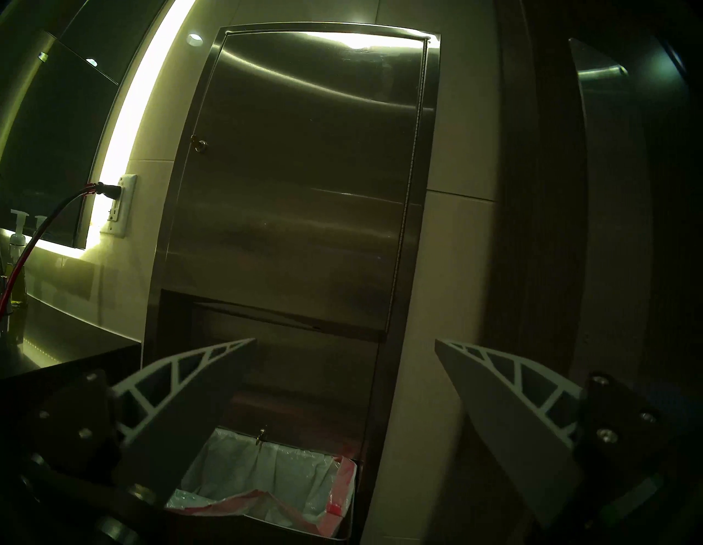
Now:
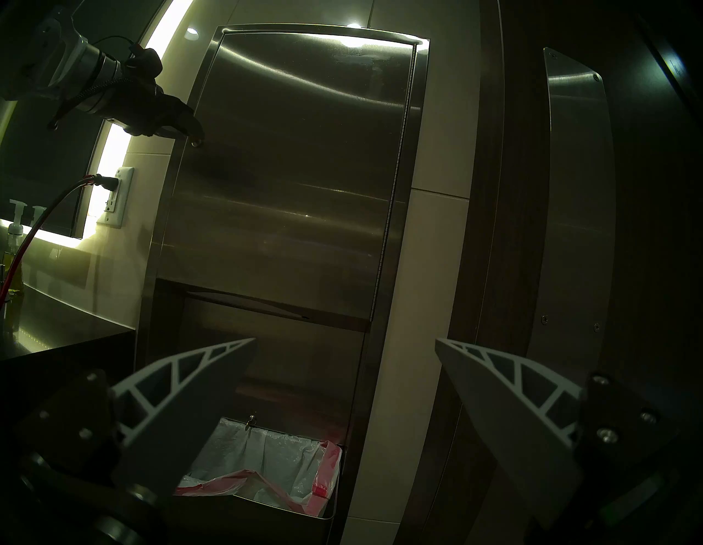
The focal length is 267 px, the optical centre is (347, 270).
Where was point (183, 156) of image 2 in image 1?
[186, 163]
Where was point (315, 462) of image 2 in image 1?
[329, 478]
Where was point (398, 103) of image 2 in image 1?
[409, 104]
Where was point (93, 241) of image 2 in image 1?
[97, 251]
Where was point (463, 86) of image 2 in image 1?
[476, 81]
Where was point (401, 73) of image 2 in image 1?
[413, 70]
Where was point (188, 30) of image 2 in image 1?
[191, 35]
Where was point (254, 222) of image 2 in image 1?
[262, 229]
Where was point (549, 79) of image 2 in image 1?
[579, 73]
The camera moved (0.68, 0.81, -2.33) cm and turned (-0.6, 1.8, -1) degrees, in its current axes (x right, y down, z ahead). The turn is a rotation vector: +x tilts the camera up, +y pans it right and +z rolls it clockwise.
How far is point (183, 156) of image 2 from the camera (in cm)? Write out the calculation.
In image 1: (186, 163)
Lens distortion: too large to triangulate
Depth: about 44.7 cm
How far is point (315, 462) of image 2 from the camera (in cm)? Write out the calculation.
In image 1: (329, 478)
Lens distortion: too large to triangulate
Depth: about 47.1 cm
